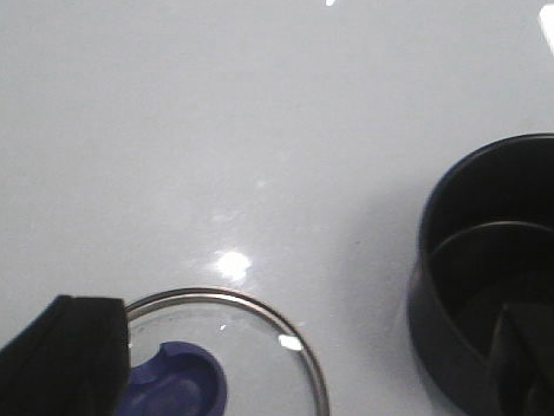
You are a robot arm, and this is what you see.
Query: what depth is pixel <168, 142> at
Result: 18.8 in.
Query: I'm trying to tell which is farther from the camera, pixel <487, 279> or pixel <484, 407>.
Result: Pixel <487, 279>.
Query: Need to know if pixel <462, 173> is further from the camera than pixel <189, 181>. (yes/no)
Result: No.
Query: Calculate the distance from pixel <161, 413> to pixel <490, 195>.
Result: 9.6 in.
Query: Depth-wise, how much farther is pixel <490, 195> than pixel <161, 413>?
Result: 2.9 in.
